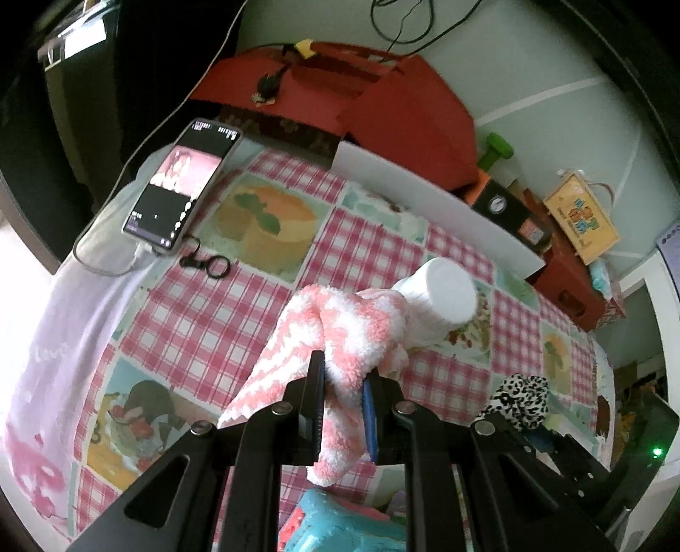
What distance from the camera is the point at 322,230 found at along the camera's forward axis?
28.0 centimetres

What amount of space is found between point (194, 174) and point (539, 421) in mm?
400

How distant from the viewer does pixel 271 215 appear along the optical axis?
26.9cm

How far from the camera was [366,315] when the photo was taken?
4.25 inches

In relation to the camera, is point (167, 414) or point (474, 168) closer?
point (167, 414)

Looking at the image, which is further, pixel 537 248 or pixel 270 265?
pixel 537 248

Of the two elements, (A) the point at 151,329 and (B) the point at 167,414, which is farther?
(A) the point at 151,329

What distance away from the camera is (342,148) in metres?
0.335

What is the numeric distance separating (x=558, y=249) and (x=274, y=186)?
1.860 feet

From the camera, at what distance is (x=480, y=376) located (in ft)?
0.853

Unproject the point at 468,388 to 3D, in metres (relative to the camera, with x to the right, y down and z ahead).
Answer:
(0.143, 0.107, 0.249)

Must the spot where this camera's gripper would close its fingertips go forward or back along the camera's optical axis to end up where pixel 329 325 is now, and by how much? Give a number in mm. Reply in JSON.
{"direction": "back", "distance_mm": 19}

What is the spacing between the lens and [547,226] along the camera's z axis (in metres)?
0.335

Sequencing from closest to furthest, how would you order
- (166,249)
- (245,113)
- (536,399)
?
(536,399) → (166,249) → (245,113)

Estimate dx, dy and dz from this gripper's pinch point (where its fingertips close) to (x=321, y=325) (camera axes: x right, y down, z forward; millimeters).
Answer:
(-7, -20, -16)

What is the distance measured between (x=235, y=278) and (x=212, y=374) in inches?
3.52

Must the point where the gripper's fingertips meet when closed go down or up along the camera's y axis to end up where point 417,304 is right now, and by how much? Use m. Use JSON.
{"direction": "up", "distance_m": 0.026}

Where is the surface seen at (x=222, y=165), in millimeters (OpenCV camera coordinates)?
(-125, -136, 238)

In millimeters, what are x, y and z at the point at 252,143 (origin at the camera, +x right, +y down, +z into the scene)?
(-124, -214, 317)

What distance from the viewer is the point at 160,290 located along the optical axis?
197 millimetres

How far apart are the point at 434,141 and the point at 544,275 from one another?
0.355m

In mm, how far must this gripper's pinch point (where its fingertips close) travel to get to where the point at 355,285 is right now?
143

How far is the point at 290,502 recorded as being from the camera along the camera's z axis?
15.9cm

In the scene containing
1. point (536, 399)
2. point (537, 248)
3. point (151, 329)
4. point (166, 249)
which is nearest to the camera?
point (536, 399)

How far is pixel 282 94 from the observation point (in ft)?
1.060

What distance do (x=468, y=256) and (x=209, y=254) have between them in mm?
327

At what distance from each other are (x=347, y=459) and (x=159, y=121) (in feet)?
1.679
